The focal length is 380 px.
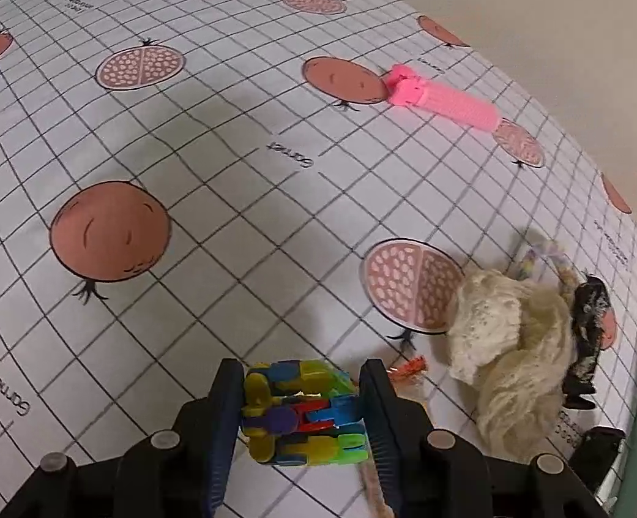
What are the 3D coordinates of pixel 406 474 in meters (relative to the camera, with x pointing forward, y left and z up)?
(0.068, -0.019, -0.044)

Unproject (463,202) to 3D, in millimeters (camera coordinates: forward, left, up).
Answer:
(264, -108, 42)

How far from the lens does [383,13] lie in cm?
38.1

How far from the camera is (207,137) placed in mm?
231

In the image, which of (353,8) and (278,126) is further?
(353,8)

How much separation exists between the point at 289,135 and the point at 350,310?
0.413 feet

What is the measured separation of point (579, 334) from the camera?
208 mm

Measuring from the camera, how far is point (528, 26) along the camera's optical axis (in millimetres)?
335

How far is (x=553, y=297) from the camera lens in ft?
0.652

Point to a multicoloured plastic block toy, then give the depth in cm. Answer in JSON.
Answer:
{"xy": [303, 414], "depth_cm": 10.4}

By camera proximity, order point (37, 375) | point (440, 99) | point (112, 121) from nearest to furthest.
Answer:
1. point (37, 375)
2. point (112, 121)
3. point (440, 99)

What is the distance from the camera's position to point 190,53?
0.267 metres

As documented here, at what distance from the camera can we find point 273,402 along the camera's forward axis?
0.106 metres

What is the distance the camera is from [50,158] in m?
0.195

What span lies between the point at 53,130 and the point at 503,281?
310mm

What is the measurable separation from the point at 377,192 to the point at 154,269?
14.7 centimetres

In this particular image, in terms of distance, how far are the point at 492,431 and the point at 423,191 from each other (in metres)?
0.165

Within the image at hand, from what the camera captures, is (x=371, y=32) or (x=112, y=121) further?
(x=371, y=32)
